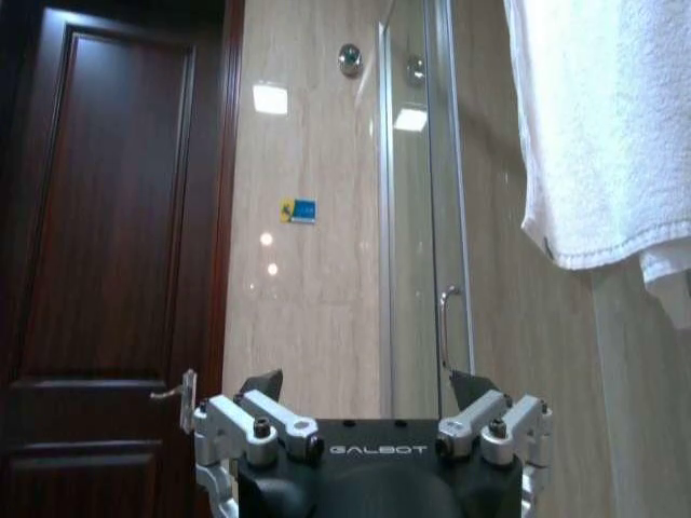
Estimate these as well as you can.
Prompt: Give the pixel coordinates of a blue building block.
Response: I can't see the blue building block here.

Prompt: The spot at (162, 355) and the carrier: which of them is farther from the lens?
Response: I can't tell, because I don't see any carrier.

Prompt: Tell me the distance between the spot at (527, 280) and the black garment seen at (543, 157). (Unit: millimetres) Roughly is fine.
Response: I can't tell, because I don't see any black garment.

